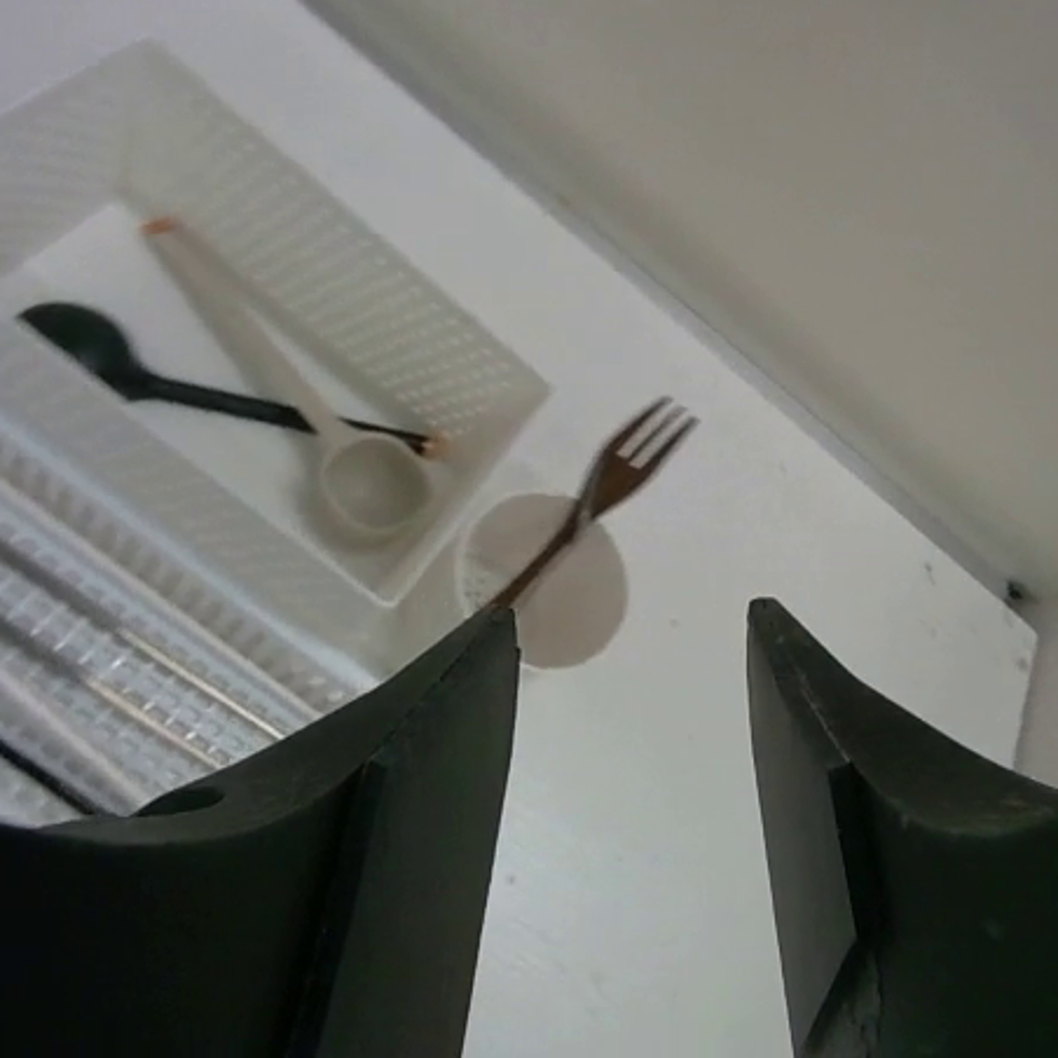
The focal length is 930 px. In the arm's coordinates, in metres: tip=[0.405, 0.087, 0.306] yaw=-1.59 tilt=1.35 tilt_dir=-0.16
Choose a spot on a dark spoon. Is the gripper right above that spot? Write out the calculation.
Dark spoon: pixel (80, 331)
Spot straight below the gripper: (273, 805)
Offset right in the picture: about -0.106 m
Offset up in the picture: about 0.166 m
Picture right, in the arm's axes = (cos(yaw), sin(yaw)) = (cos(-1.59), sin(-1.59)) = (-0.019, -1.000)
Picture up, in the arm's axes = (-sin(yaw), cos(yaw)) = (1.000, -0.019)
Move = offset right * picture right + offset up * picture up = -0.106 * (-0.019, -1.000) + 0.166 * (1.000, -0.019) = (0.168, 0.103) m
New position = tip + move = (0.405, 0.087) + (0.168, 0.103) = (0.573, 0.190) m
Length of the move = sqrt(0.168^2 + 0.103^2) = 0.197 m
Lined up (within 0.02 m)? 0.197 >= 0.02, so no
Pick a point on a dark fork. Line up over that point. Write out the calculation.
Dark fork: pixel (637, 450)
Spot straight below the gripper: (273, 805)
Offset right in the picture: about 0.097 m
Offset up in the picture: about 0.133 m
Picture right, in the arm's axes = (cos(yaw), sin(yaw)) = (cos(-1.59), sin(-1.59)) = (-0.019, -1.000)
Picture up, in the arm's axes = (-sin(yaw), cos(yaw)) = (1.000, -0.019)
Move = offset right * picture right + offset up * picture up = 0.097 * (-0.019, -1.000) + 0.133 * (1.000, -0.019) = (0.131, -0.100) m
New position = tip + move = (0.405, 0.087) + (0.131, -0.100) = (0.536, -0.013) m
Length of the move = sqrt(0.131^2 + (-0.100)^2) = 0.165 m
Lined up before moving (within 0.02 m)? 0.165 >= 0.02, so no
